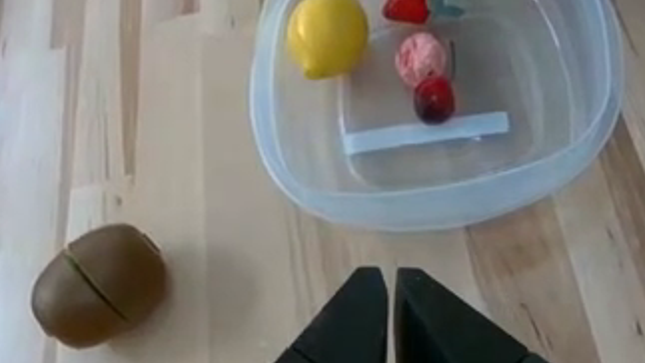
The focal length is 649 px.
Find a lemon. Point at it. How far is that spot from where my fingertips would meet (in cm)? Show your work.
Where the fingertips would meet: at (400, 302), depth ≈ 11.0 cm
Lemon: at (326, 34), depth ≈ 34.2 cm
Ahead = object depth − fingertip depth = 34.2 − 11.0 = 23.2 cm
Right of the fingertips ≈ -1.8 cm
Down from the fingertips ≈ -10.1 cm
Straight-line distance = √(ahead² + right² + down²) = √(23.2² + (-1.8)² + (-10.1)²) = 25.4 cm
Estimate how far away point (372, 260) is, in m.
0.315
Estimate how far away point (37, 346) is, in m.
0.343
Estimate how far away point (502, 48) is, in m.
0.345
